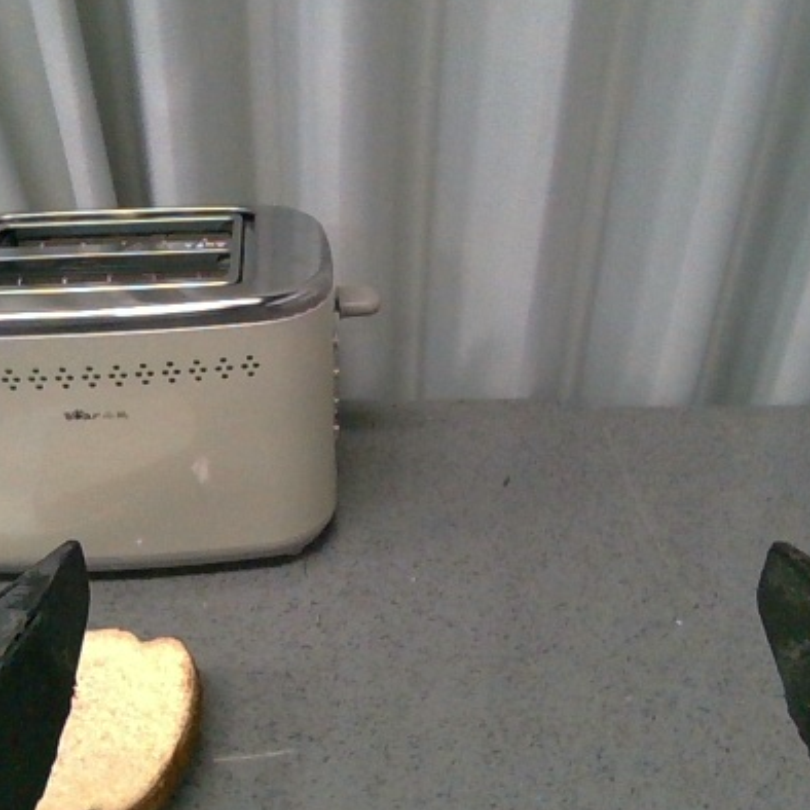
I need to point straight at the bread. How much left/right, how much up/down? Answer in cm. left by 10.2, down by 24.7
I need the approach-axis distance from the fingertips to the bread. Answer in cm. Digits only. 16.1
